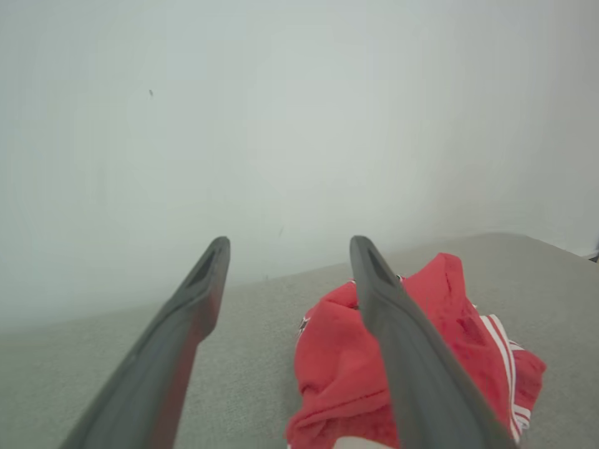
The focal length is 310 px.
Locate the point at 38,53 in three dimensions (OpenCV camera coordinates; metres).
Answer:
(-0.323, -0.213, 0.353)

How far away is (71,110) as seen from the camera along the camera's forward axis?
0.384 meters

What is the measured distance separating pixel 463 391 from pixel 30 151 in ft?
1.706

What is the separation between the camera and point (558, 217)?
899mm

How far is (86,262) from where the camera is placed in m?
0.446

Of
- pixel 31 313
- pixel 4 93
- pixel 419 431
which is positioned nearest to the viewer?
pixel 419 431

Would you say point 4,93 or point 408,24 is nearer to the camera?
point 4,93

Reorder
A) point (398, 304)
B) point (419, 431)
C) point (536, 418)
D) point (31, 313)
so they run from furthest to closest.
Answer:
1. point (31, 313)
2. point (536, 418)
3. point (398, 304)
4. point (419, 431)

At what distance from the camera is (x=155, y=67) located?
408mm

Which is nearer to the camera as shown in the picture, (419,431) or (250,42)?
(419,431)

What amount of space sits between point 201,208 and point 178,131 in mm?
123

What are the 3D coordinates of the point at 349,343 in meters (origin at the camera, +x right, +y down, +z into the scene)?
(0.030, 0.071, 0.179)

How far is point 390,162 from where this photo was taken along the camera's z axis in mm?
608

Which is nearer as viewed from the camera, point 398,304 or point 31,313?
point 398,304

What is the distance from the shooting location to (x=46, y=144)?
38.3 cm

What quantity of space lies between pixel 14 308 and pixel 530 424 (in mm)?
649

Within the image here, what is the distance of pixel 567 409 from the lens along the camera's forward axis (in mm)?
242

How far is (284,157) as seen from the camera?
52.0cm

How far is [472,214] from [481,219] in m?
0.041

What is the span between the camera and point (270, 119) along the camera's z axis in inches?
19.35

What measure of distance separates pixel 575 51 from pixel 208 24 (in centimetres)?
84.1

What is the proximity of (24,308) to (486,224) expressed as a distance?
981mm

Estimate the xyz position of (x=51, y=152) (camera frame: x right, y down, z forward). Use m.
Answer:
(-0.334, -0.098, 0.388)
